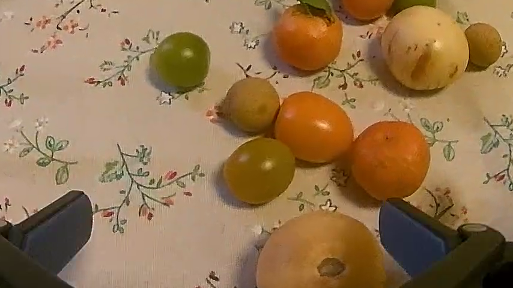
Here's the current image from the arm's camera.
Q: What's the green tomato near (181,60)'s width?
A: 3.0 centimetres
Q: Jaw opening for the orange tomato near (314,125)?
A: 3.7 centimetres
Q: Work out how far the green tomato near (181,60) is from the camera's viewpoint.
A: 23.0 centimetres
Q: How far away does the large tan round fruit near (321,266) sit from the point where this was shot?
A: 15.0 centimetres
